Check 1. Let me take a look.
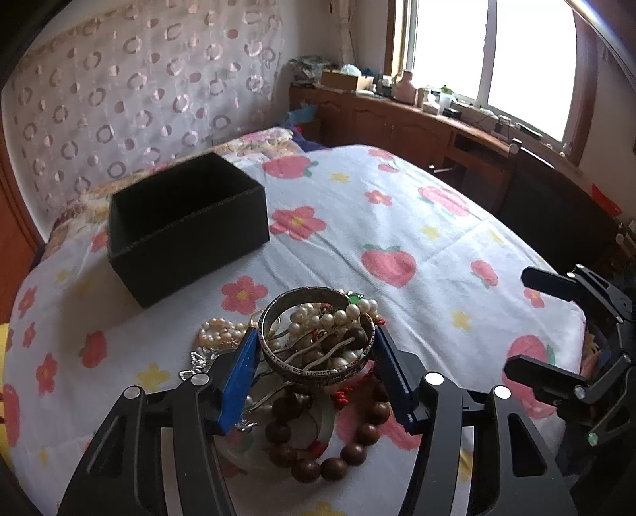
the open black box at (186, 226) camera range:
147mm
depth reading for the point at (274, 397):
116mm
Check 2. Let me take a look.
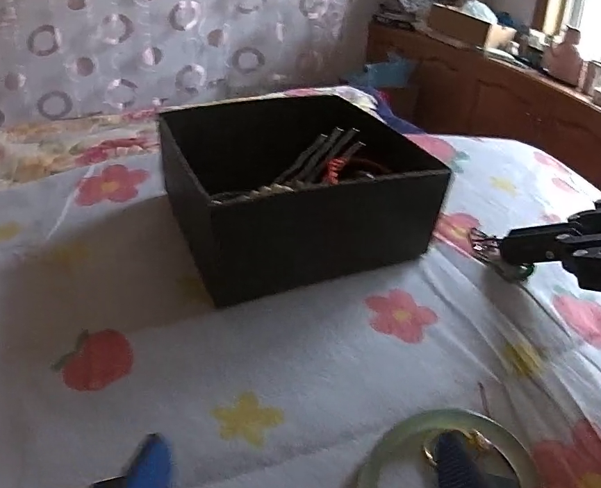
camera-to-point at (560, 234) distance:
215mm
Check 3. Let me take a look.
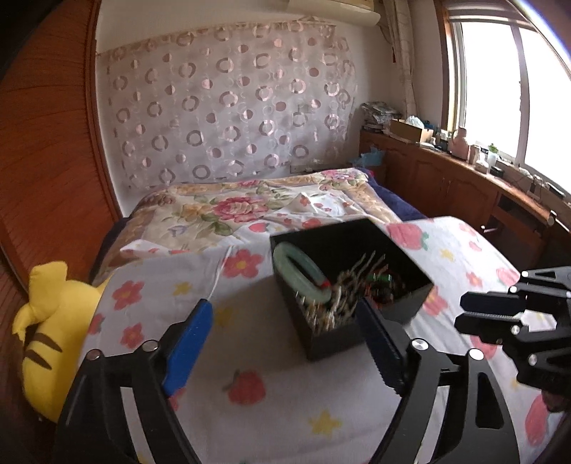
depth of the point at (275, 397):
149mm
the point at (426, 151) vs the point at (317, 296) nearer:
the point at (317, 296)
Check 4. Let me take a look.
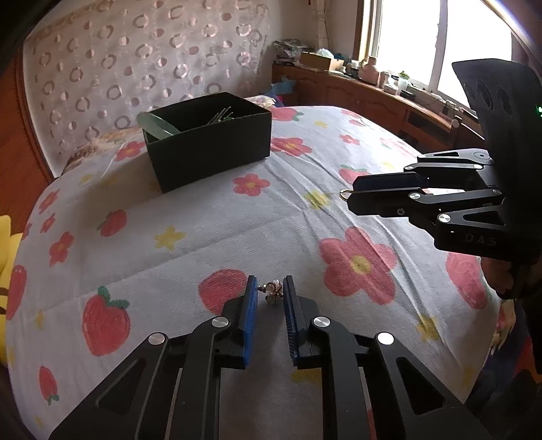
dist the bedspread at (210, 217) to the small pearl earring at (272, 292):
85mm
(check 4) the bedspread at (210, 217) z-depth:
169mm
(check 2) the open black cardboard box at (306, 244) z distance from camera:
195mm
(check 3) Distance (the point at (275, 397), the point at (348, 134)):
2251mm
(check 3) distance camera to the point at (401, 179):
1600mm
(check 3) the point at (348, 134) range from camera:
1937mm
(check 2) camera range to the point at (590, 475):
130mm
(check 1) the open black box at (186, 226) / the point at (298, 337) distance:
105mm
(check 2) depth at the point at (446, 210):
293mm
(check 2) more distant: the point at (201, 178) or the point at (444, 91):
the point at (444, 91)
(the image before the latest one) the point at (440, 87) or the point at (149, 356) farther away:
the point at (440, 87)
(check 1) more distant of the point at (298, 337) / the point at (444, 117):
the point at (444, 117)
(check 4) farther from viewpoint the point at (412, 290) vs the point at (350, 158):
the point at (350, 158)
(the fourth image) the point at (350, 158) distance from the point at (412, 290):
183mm
